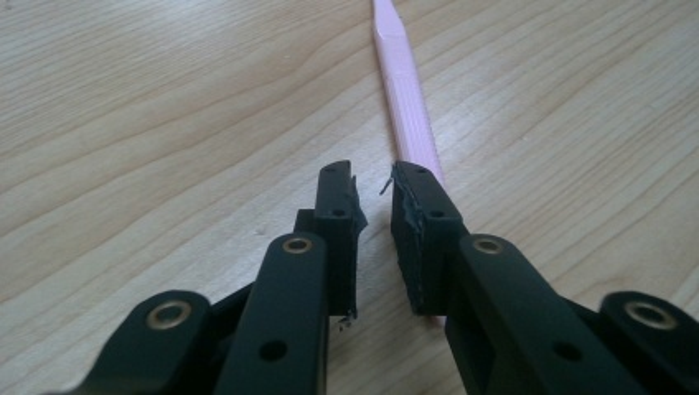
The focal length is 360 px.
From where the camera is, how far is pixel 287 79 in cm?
13.5

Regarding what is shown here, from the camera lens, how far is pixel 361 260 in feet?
0.367

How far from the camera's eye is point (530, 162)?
12.9cm

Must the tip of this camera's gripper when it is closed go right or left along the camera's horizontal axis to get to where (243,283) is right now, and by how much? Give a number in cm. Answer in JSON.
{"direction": "left", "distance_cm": 4.2}

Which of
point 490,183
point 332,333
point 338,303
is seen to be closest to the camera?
point 338,303

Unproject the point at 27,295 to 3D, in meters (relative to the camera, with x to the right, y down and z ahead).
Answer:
(-0.093, 0.028, 0.102)

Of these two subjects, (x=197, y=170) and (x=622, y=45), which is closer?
(x=197, y=170)

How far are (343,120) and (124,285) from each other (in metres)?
0.088

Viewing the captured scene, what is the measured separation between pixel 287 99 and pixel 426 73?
2.18 inches

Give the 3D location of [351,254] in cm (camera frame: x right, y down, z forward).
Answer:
(0.0, 1.2, 7.9)

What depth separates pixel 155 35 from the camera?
0.140 m

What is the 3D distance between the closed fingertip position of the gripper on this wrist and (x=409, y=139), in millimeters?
27

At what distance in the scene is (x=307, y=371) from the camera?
0.047m

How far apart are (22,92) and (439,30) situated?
6.28 inches

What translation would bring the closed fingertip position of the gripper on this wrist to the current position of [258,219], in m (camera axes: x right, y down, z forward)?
(-0.039, 0.005, 0.003)

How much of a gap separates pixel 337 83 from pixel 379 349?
0.311 feet

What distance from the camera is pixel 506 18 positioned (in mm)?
155

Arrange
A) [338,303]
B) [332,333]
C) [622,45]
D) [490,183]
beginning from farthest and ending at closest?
[622,45], [490,183], [332,333], [338,303]

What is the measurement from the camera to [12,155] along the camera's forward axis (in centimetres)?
11.7

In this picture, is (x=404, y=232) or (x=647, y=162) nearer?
(x=404, y=232)

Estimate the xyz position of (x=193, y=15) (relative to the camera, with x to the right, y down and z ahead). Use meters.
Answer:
(-0.063, -0.074, 0.145)

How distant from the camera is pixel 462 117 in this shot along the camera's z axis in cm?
13.4

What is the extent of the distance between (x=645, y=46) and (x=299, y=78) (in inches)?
5.91

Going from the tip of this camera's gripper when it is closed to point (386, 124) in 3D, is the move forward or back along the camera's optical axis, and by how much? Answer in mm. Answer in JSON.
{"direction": "forward", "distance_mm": 20}

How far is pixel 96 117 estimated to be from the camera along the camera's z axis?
4.90 inches

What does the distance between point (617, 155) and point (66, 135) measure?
197 mm

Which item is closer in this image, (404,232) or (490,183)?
(404,232)
